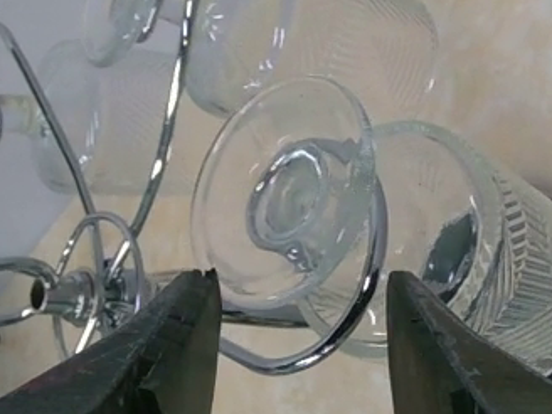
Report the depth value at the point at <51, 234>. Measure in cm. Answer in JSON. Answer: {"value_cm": 91.8}
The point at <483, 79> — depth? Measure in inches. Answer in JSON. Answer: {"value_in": 20.0}
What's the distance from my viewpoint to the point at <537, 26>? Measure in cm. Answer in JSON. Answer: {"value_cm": 48.3}
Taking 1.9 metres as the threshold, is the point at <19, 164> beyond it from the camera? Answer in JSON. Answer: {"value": false}
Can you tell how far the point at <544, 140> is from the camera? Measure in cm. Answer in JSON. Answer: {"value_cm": 47.3}
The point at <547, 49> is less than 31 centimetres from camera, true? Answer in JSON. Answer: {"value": false}
